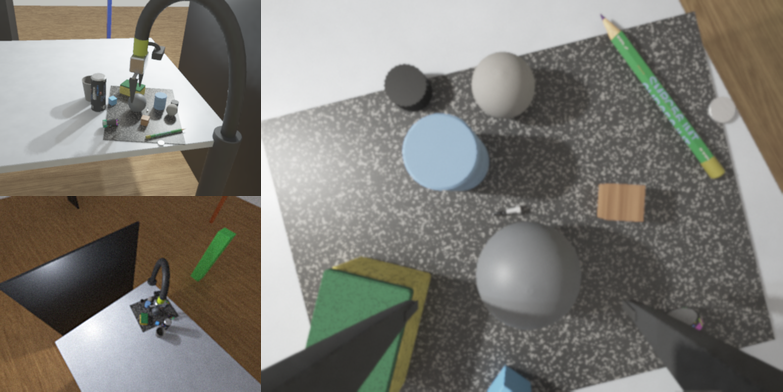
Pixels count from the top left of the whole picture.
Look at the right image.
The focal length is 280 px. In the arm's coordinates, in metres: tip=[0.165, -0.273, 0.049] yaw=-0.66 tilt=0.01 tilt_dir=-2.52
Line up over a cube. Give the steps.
Cube: at (621, 202)
Spot straight below the gripper: (520, 271)
Gap right in the image ≈ 0.069 m
Gap up in the image ≈ 0.053 m
Image right, in the arm's axes = (cos(yaw), sin(yaw)) = (cos(-0.66), sin(-0.66)) = (0.790, -0.613)
Image up, in the arm's axes = (-sin(yaw), cos(yaw)) = (0.613, 0.790)
Move = gap right × image right + gap up × image up = 0.069 × (0.790, -0.613) + 0.053 × (0.613, 0.790) = (0.087, 0.000) m
New position = tip + move = (0.165, -0.273) + (0.087, 0.000) = (0.252, -0.273) m
Distance to move = √(0.087² + 0.000²) = 0.087 m
Lined up before the move (within 0.02 m)? 0.087 ≥ 0.02, so no
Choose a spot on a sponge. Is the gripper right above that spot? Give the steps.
Sponge: at (364, 298)
Spot straight below the gripper: (520, 271)
Gap right in the image ≈ -0.097 m
Gap up in the image ≈ -0.006 m
Image right, in the arm's axes = (cos(yaw), sin(yaw)) = (cos(-0.66), sin(-0.66)) = (0.790, -0.613)
Image up, in the arm's axes = (-sin(yaw), cos(yaw)) = (0.613, 0.790)
Move = gap right × image right + gap up × image up = -0.097 × (0.790, -0.613) + (-0.006) × (0.613, 0.790) = (-0.080, 0.055) m
New position = tip + move = (0.165, -0.273) + (-0.080, 0.055) = (0.085, -0.218) m
Distance to move = √((-0.080)² + 0.055²) = 0.097 m
Lined up (within 0.02 m)? 0.097 ≥ 0.02, so no
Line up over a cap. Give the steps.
Cap: at (408, 88)
Spot straight below the gripper: (520, 271)
Gap right in the image ≈ -0.079 m
Gap up in the image ≈ 0.135 m
Image right, in the arm's axes = (cos(yaw), sin(yaw)) = (cos(-0.66), sin(-0.66)) = (0.790, -0.613)
Image up, in the arm's axes = (-sin(yaw), cos(yaw)) = (0.613, 0.790)
Move = gap right × image right + gap up × image up = -0.079 × (0.790, -0.613) + 0.135 × (0.613, 0.790) = (0.020, 0.155) m
New position = tip + move = (0.165, -0.273) + (0.020, 0.155) = (0.185, -0.118) m
Distance to move = √(0.020² + 0.155²) = 0.156 m
Lined up before the move (within 0.02 m)? 0.156 ≥ 0.02, so no
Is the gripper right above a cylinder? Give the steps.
Cylinder: at (445, 153)
Spot straight below the gripper: (520, 271)
Gap right in the image ≈ -0.043 m
Gap up in the image ≈ 0.083 m
Image right, in the arm's axes = (cos(yaw), sin(yaw)) = (cos(-0.66), sin(-0.66)) = (0.790, -0.613)
Image up, in the arm's axes = (-sin(yaw), cos(yaw)) = (0.613, 0.790)
Move = gap right × image right + gap up × image up = -0.043 × (0.790, -0.613) + 0.083 × (0.613, 0.790) = (0.017, 0.092) m
New position = tip + move = (0.165, -0.273) + (0.017, 0.092) = (0.182, -0.181) m
Distance to move = √(0.017² + 0.092²) = 0.094 m
Lined up (within 0.02 m)? 0.094 ≥ 0.02, so no
